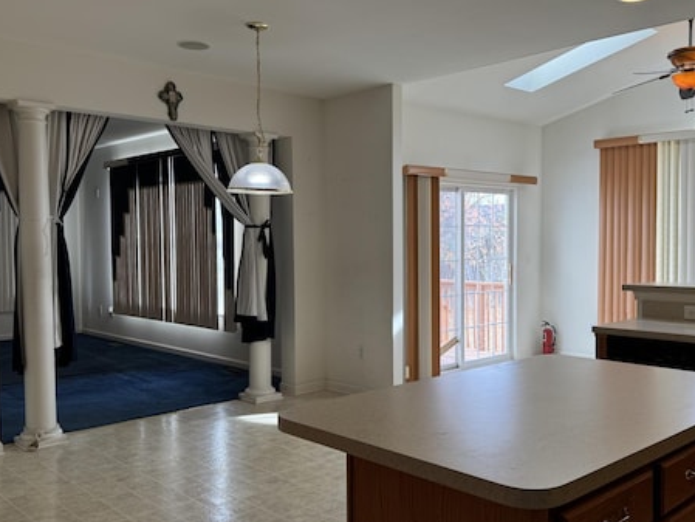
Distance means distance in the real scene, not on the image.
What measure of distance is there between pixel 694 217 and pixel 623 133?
3.99 feet

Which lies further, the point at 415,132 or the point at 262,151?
the point at 415,132

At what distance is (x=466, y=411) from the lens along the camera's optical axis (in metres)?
2.03

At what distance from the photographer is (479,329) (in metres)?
7.55

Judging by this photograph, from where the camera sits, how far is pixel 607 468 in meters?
1.53

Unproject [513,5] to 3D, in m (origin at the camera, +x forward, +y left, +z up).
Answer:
(3.79, -0.91, 1.41)

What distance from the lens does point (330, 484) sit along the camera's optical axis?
3939 millimetres

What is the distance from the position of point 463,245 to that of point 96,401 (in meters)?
3.89

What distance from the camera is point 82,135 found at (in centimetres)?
517

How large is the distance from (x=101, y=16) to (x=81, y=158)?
1395 mm

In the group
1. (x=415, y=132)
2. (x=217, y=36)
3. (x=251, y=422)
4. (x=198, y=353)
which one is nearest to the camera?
(x=217, y=36)

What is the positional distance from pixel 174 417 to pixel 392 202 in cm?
247

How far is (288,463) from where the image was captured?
4.30m

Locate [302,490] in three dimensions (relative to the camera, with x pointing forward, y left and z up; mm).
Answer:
(3845, 249, -1281)

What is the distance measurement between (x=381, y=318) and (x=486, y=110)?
8.92 feet

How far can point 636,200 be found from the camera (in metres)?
7.32

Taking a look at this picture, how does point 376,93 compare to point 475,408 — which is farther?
point 376,93

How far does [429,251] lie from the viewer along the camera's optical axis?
21.0ft

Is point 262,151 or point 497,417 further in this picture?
point 262,151

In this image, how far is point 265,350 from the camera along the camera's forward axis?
19.6 ft

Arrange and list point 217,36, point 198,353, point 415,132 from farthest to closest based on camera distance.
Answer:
point 198,353 → point 415,132 → point 217,36

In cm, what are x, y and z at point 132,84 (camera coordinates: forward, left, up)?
(510, 156, 128)

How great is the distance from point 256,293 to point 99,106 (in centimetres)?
193
